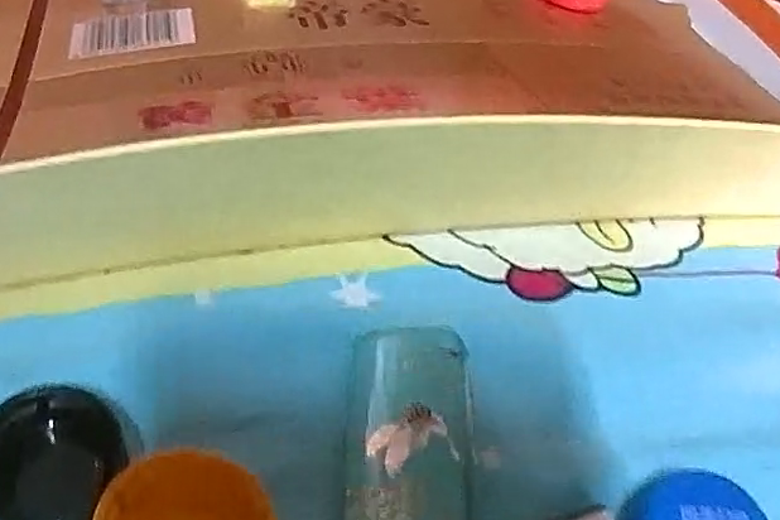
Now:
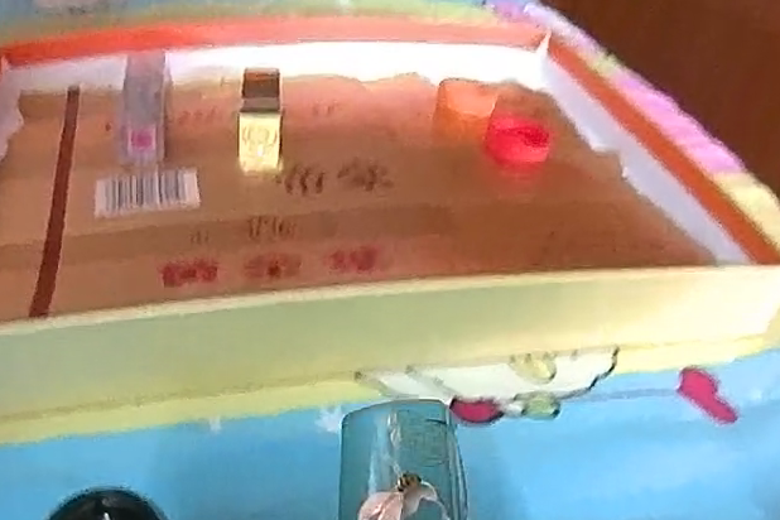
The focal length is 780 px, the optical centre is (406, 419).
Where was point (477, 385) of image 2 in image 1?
[538, 253]
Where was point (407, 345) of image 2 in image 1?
[448, 203]
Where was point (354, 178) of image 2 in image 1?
[381, 14]
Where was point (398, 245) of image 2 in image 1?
[434, 84]
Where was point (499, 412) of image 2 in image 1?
[566, 286]
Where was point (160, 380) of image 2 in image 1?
[132, 243]
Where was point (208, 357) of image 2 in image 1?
[194, 211]
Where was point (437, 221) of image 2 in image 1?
[482, 62]
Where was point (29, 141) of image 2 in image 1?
out of view
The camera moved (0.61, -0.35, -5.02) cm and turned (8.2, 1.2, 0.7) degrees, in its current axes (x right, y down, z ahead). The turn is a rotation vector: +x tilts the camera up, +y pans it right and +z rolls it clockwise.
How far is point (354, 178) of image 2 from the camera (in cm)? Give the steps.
Same point in image 1: (381, 14)
Lens distortion: too large to triangulate
Estimated depth ≈ 31.0 cm
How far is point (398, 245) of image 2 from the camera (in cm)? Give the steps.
Same point in image 1: (434, 84)
Lens distortion: too large to triangulate
Estimated depth ≈ 27.4 cm
